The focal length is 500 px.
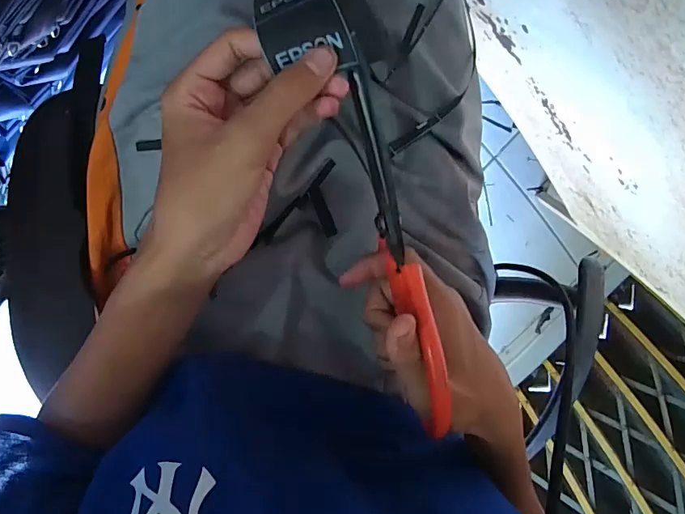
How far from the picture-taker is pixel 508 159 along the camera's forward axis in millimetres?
960

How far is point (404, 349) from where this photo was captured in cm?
22.9

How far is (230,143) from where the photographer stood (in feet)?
0.688

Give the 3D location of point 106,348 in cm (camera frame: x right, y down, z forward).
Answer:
(-12.8, 4.9, 24.7)

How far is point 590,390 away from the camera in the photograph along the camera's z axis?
1057 millimetres

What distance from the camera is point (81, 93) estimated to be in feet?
1.242

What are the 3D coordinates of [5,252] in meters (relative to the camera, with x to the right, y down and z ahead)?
(-0.323, -0.010, 0.402)

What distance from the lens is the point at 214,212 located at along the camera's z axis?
0.217 m

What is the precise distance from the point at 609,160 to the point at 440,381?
0.438m

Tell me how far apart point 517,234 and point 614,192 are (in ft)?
1.489

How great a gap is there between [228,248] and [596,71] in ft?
1.229

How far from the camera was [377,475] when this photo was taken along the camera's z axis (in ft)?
0.851

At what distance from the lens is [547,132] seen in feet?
2.169

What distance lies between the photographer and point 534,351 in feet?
3.881

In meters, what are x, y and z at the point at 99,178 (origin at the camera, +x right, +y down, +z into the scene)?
(-0.176, -0.061, 0.332)

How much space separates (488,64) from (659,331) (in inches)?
32.38
